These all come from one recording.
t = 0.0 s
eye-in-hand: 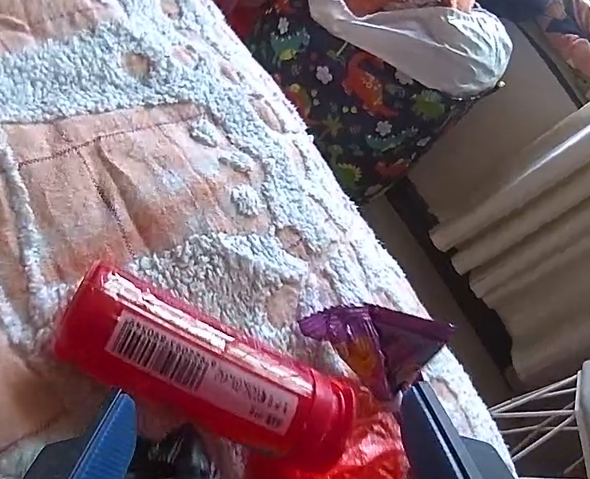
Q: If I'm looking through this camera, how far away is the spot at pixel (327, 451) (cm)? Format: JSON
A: {"result_cm": 14}
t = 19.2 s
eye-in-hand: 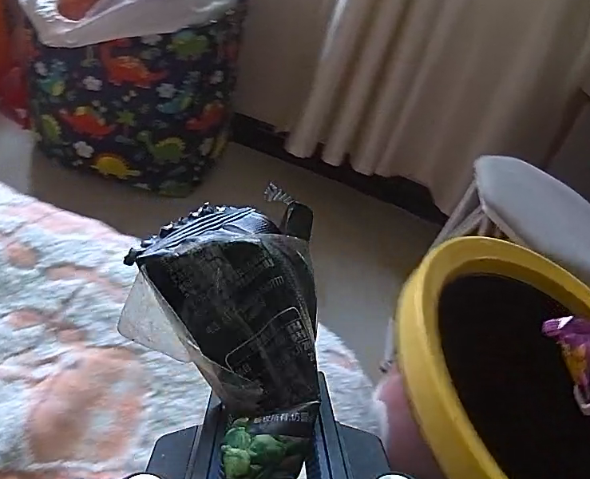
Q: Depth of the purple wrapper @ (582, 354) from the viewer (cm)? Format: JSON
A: {"result_cm": 23}
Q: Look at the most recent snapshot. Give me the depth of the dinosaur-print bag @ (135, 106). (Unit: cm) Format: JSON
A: {"result_cm": 99}
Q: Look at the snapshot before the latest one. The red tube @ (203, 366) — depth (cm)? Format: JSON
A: {"result_cm": 13}
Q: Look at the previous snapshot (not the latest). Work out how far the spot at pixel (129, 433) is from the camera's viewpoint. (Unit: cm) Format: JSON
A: {"result_cm": 11}
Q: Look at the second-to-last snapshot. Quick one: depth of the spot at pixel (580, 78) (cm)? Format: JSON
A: {"result_cm": 111}
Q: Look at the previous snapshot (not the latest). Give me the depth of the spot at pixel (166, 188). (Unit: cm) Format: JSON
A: {"result_cm": 18}
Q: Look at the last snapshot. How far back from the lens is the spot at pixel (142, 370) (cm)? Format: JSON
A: {"result_cm": 22}
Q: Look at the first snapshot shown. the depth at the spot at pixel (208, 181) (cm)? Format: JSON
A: {"result_cm": 20}
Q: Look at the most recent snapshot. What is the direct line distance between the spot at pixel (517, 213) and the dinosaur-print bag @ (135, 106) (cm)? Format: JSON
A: {"result_cm": 77}
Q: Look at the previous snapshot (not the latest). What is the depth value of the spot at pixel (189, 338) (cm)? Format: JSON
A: {"result_cm": 13}
